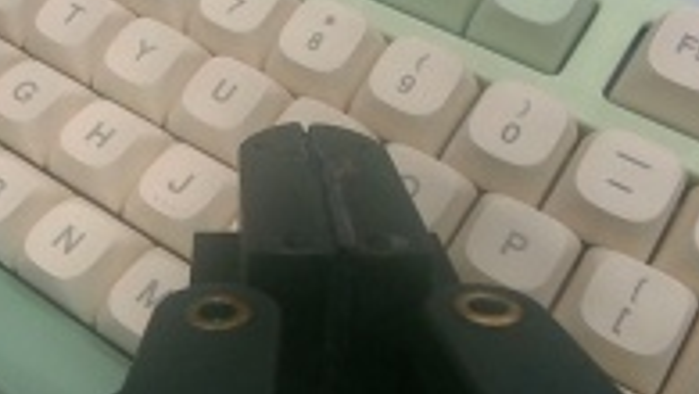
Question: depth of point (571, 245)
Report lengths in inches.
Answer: about 5.0 inches

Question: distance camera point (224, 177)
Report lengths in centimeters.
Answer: about 13.3 centimeters

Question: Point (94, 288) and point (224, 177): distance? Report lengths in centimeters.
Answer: about 2.9 centimeters

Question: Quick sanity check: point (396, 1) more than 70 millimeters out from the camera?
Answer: yes

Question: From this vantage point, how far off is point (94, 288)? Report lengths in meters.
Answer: about 0.123 meters

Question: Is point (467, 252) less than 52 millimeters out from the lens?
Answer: no

